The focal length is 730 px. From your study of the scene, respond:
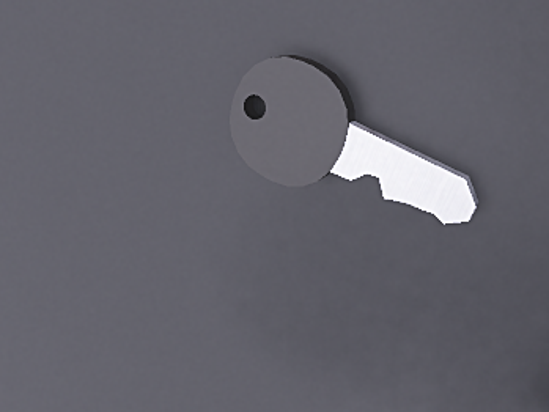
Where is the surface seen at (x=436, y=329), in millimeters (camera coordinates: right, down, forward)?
(26, 20, 116)

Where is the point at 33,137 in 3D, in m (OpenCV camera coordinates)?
(-0.047, -0.013, 0.143)

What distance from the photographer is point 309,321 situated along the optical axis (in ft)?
0.41

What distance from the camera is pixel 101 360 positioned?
5.94 inches

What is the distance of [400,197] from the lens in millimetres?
110

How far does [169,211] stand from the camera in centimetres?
13.3

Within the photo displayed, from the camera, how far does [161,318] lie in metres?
0.14

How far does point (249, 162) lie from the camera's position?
0.12m

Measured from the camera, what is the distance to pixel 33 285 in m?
0.15

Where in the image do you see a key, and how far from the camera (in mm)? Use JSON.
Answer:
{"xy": [332, 140], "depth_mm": 112}

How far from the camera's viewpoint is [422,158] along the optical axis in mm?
107
